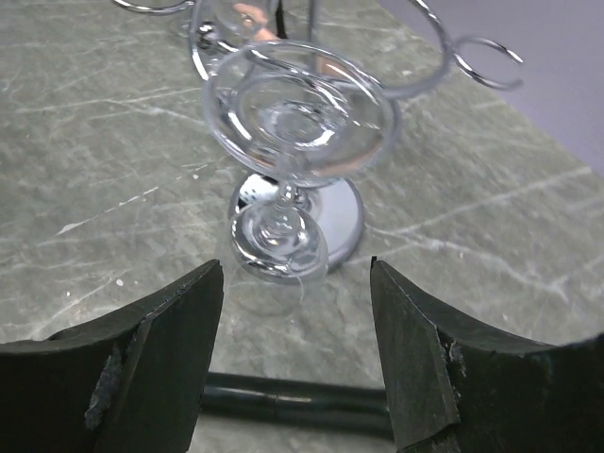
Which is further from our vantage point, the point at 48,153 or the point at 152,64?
the point at 152,64

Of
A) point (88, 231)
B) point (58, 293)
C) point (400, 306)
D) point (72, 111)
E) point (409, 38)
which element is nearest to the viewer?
point (400, 306)

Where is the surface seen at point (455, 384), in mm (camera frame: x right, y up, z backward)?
(25, -27, -63)

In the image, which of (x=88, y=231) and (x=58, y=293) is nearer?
(x=58, y=293)

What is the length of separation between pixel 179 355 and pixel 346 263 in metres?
0.300

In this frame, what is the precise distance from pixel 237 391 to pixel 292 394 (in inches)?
1.71

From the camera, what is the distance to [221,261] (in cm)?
38.0

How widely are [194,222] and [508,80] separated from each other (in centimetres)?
48.6

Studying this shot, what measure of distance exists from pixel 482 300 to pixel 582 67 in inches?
12.91

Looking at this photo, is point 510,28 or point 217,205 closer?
point 217,205

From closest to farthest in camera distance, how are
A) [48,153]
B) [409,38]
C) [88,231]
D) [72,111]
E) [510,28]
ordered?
[88,231]
[48,153]
[72,111]
[510,28]
[409,38]

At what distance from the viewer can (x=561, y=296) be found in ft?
1.301

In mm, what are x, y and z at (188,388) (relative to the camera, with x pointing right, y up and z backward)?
(-36, -49, -109)

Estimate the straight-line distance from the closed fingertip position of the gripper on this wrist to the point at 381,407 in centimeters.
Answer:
19.9

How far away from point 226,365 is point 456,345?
29.9cm

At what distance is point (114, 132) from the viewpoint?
451 millimetres

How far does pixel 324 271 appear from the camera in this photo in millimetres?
381

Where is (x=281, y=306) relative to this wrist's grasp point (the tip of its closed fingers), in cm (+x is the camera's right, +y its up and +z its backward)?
(-2.1, -6.1, -21.3)

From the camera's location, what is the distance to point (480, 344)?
0.068 metres

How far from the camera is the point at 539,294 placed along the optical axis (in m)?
0.395

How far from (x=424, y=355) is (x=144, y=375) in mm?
62

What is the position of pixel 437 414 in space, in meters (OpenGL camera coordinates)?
(0.025, -0.037, -0.071)

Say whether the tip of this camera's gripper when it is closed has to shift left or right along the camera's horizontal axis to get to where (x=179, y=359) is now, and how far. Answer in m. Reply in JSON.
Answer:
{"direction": "left", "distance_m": 0.030}

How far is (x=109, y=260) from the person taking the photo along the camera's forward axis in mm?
369

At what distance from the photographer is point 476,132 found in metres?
0.512

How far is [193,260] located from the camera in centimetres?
37.8

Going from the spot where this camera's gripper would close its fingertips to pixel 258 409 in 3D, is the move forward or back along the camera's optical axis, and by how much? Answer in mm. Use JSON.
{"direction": "forward", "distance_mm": 140}
